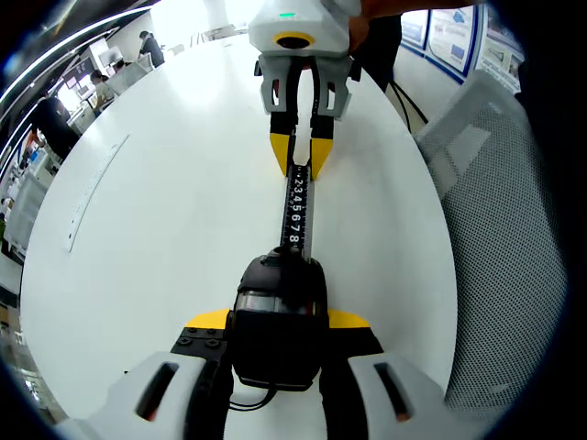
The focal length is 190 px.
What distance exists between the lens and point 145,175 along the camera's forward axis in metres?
0.230

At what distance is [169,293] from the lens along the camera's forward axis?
0.504ft

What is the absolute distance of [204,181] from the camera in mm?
213

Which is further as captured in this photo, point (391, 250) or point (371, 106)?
point (371, 106)

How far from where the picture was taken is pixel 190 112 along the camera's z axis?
12.01 inches

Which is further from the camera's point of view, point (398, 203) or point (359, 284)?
point (398, 203)

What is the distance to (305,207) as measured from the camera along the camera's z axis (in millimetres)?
181

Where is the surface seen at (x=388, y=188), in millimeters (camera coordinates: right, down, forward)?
(117, -41, 197)

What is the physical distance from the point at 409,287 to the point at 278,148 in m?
0.186

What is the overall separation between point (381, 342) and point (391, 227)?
111 mm

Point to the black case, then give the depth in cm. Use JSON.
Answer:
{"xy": [280, 303], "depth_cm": 7.3}

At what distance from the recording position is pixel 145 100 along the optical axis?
1.369 feet

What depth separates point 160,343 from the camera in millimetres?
130

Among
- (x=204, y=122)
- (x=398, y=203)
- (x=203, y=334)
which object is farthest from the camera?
(x=204, y=122)

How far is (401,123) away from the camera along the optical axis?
0.259m

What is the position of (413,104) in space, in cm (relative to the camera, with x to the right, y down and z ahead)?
(144.8, -135.6, 153.4)

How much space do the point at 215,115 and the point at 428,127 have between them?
35.5cm

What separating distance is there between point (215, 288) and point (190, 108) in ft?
1.190
